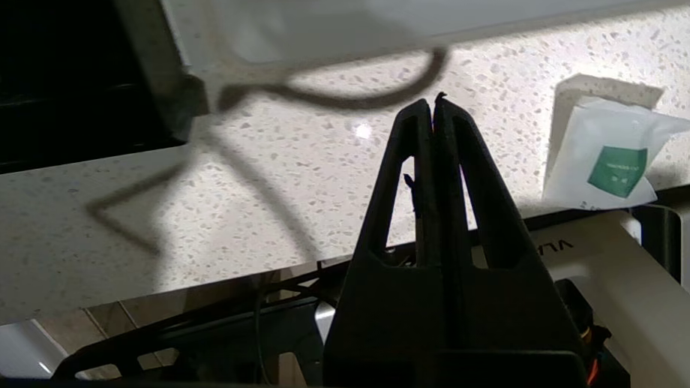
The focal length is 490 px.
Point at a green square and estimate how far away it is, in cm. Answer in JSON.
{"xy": [619, 166], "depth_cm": 25.5}
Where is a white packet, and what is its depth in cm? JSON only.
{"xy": [616, 133], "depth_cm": 25.7}
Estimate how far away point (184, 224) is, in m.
0.267
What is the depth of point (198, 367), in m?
0.401
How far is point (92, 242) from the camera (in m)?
0.263
